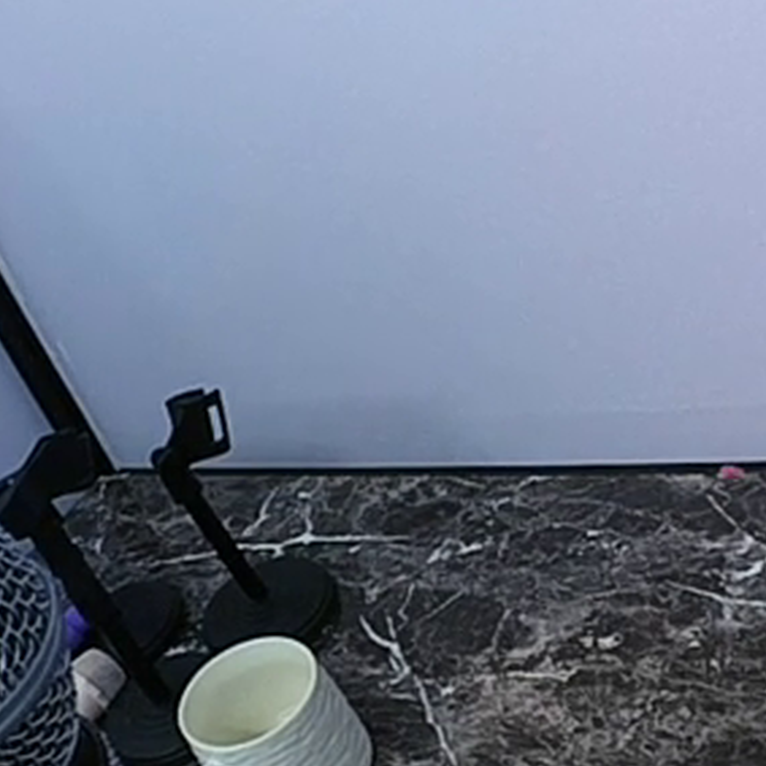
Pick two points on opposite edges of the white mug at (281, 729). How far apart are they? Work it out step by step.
True size ≈ 12.3 cm
Endpoints: (183, 692), (370, 763)
Size in the image = √((370 − 183)² + (763 − 692)²) = 200 px
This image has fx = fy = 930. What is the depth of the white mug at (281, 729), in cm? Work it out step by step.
Distance = focal length × true size ÷ size in the image = 930 × 12.3 ÷ 200 = 57.2 cm
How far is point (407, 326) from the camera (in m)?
0.757
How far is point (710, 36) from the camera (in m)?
0.491
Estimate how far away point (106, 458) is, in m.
1.118
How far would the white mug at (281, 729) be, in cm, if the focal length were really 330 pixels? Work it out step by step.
Distance = focal length × true size ÷ size in the image = 330 × 12.3 ÷ 200 = 20.3 cm
